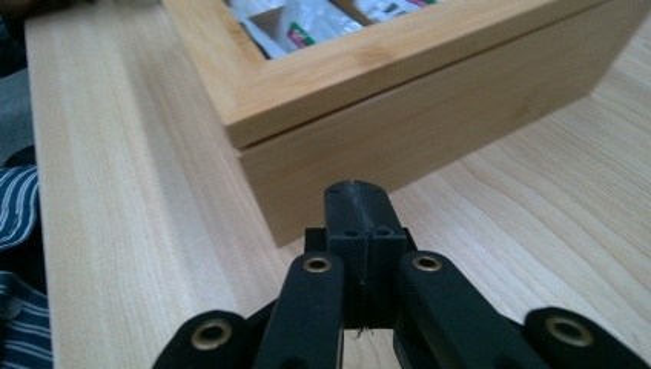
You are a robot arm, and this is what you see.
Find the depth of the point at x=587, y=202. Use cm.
Depth: 17.6 centimetres.
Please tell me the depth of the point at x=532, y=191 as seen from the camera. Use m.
The point at x=532, y=191 sits about 0.182 metres away.
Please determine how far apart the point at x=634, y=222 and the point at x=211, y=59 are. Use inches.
approx 8.4 inches
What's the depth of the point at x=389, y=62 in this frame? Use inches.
Close to 4.5 inches.
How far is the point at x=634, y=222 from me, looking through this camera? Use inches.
Maybe 6.6 inches.
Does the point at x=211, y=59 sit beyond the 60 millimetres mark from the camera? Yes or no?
Yes.
